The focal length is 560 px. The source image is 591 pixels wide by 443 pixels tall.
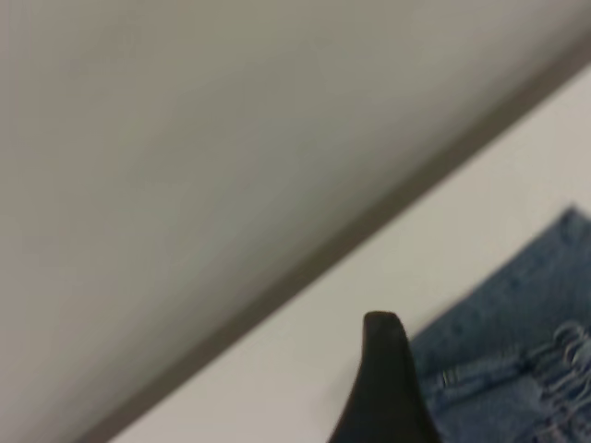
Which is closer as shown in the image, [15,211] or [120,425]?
[15,211]

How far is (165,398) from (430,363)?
25.8 cm

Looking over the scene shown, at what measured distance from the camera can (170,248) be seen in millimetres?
498

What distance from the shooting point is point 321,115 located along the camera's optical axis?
48.6 cm

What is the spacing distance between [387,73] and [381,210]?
13.9cm

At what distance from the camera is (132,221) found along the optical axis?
445 mm

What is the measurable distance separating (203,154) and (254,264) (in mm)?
175

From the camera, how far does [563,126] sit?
52.4 cm

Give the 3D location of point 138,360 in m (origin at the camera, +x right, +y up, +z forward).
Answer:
(-0.168, -0.136, 0.585)

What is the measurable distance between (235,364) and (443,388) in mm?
196

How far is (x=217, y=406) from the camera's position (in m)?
0.533

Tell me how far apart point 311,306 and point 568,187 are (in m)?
0.254

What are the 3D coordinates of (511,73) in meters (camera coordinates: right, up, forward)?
(0.214, 0.160, 0.585)

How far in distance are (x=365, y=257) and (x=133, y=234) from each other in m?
0.216

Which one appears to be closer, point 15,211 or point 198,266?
point 15,211

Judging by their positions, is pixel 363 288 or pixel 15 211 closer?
pixel 15 211

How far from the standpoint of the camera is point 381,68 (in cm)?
48.9

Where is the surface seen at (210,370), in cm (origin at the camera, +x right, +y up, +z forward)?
(-8.9, -13.8, 54.9)

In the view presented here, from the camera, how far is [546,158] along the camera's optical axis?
20.39 inches

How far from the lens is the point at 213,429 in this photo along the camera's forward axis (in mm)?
525

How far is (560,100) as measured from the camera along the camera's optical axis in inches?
21.03
